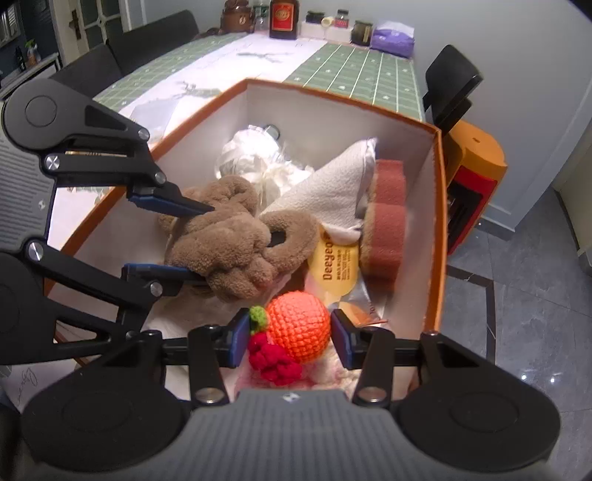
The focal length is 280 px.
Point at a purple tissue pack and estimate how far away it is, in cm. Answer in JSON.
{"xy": [391, 37], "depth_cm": 70.0}
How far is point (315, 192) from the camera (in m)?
0.212
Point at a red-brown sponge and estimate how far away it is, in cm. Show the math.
Pixel: (383, 234)
Edge pixels: (364, 219), (405, 223)
Apparent size = sqrt((405 - 364)^2 + (223 - 219)^2) = 41 px
True size ≈ 3.2 cm
Depth = focal length * true size / apparent size = 280 * 3.2 / 41 = 21.9 cm
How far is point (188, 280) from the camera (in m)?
0.148
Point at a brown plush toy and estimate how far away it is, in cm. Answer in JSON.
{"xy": [222, 244], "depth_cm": 14.9}
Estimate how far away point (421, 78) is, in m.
0.817
